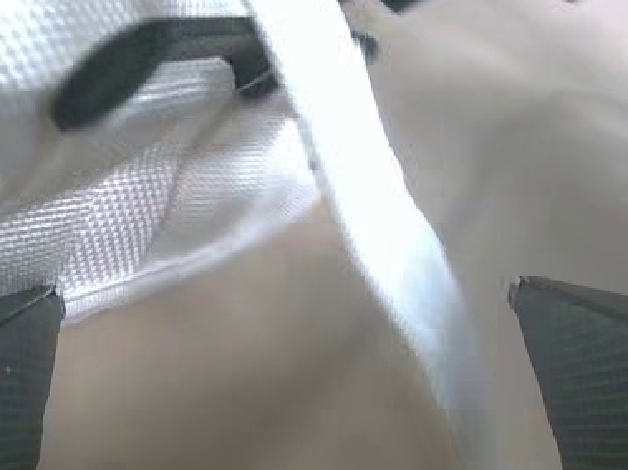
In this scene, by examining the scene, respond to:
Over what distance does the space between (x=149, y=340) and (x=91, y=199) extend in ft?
0.115

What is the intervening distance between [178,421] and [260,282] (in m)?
0.039

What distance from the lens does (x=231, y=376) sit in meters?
0.119

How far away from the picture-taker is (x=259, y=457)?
11.0 cm

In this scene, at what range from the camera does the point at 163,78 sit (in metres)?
0.083

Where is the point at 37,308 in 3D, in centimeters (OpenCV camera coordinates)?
(-3.6, 0.9, 8.0)

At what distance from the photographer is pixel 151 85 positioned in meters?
0.082

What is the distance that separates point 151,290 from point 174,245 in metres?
0.011

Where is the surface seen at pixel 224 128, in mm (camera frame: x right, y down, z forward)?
(-15, -17, 106)

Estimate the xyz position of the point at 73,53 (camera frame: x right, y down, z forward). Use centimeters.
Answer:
(-2.7, -2.0, 7.0)

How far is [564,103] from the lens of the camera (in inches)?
12.38

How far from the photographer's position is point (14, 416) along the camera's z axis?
7.2 centimetres

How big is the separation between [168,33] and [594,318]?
63 millimetres

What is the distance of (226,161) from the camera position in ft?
0.372

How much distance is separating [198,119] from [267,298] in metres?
0.049

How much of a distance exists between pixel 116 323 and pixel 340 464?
4.8 centimetres

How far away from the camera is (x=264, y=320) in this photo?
0.433 feet

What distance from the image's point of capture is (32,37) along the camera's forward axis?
0.067 m
